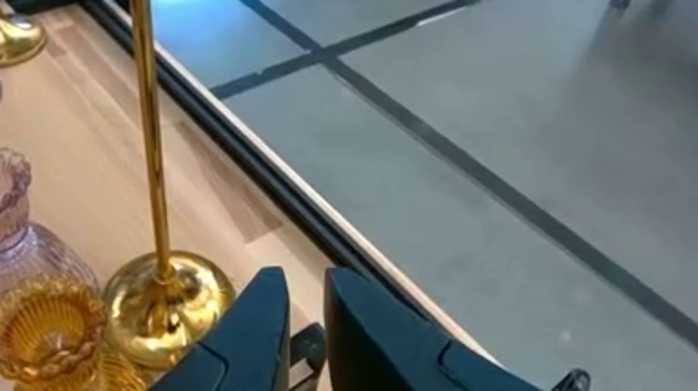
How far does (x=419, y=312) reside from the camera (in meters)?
0.48

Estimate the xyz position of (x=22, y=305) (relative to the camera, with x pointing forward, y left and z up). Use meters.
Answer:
(0.179, 0.107, -0.036)

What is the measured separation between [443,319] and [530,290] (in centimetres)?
125.7

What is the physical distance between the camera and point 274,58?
2234 mm

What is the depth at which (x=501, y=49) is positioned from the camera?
2512 millimetres

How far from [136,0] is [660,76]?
8.943ft

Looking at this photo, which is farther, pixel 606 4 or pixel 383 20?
pixel 606 4

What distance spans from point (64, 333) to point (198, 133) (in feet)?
1.41

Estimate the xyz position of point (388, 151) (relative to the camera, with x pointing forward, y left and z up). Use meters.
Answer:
(1.959, -0.121, 0.144)

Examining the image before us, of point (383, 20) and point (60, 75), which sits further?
point (383, 20)

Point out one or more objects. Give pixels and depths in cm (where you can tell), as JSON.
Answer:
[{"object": "amber holder", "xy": [51, 344], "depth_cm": 17.7}, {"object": "gold stick", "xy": [145, 131]}]

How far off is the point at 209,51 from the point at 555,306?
148.4 centimetres

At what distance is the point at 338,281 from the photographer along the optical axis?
99mm

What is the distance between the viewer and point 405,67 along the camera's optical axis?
231.6cm

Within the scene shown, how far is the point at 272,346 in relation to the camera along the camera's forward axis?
0.07 m

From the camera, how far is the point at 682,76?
8.384ft

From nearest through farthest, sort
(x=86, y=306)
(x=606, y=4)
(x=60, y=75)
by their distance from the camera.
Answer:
(x=86, y=306)
(x=60, y=75)
(x=606, y=4)

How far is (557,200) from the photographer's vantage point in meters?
1.93
